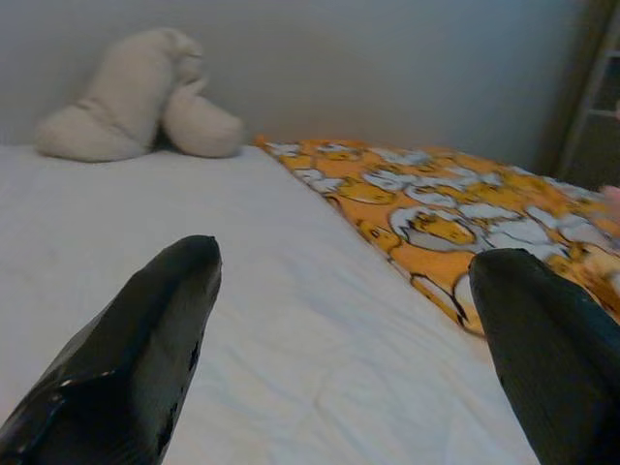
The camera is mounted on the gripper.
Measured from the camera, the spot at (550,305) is 72 mm away.
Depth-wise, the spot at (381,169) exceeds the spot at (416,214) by 274 mm.
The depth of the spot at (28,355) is 335 mm.
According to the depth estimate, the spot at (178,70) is 934 mm from the camera.
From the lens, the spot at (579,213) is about 838 mm away.
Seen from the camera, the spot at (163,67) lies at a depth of 909 mm.
